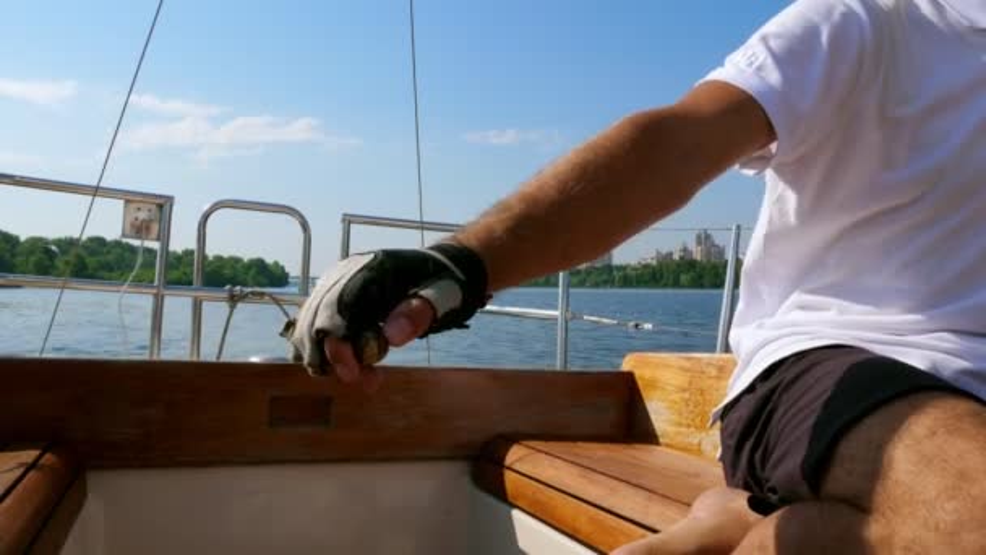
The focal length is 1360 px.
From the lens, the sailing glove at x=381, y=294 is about 1.07 meters away.
